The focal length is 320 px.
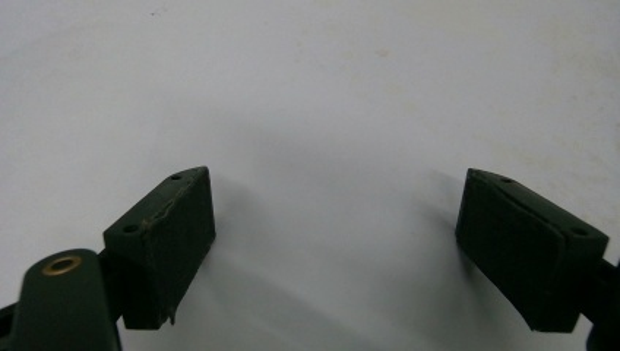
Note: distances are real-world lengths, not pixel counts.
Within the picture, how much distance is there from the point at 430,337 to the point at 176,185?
9.0 cm

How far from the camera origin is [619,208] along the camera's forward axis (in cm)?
12.0

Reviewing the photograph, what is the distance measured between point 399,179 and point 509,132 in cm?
5.3

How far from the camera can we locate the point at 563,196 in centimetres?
12.1

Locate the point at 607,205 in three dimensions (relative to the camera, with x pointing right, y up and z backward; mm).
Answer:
(113, -12, -120)

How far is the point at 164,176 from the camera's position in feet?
0.401

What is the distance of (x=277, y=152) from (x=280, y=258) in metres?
0.042

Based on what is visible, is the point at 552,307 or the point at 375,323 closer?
the point at 552,307

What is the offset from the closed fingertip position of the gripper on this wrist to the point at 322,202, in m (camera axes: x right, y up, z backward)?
(-0.004, -0.004, -0.007)

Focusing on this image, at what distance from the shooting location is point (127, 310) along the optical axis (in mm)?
66

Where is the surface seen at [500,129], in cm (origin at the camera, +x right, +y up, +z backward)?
(8.0, 1.9, -13.3)

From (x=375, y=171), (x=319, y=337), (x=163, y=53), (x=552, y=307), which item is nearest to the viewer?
(x=552, y=307)

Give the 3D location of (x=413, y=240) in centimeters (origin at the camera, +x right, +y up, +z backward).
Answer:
(3.7, -2.4, -11.5)

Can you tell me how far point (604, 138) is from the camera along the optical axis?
131 mm

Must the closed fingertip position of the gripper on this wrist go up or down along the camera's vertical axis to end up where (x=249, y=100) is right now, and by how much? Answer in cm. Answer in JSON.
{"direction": "up", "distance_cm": 3.9}

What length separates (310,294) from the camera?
0.106m

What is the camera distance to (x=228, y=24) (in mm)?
153

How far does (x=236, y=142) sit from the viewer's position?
129 millimetres

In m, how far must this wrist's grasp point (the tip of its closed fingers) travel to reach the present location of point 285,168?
0.024

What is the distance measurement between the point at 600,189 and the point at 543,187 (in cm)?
2.2

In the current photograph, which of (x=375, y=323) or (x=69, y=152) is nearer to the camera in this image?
(x=375, y=323)

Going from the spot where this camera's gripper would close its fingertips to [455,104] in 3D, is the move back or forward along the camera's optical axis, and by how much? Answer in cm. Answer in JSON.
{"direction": "forward", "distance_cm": 2.5}

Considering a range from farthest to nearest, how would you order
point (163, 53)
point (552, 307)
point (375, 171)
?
point (163, 53)
point (375, 171)
point (552, 307)

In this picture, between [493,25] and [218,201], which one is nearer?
[218,201]

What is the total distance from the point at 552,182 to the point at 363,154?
0.074 m

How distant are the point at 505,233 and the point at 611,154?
95mm

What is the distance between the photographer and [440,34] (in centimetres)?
15.2
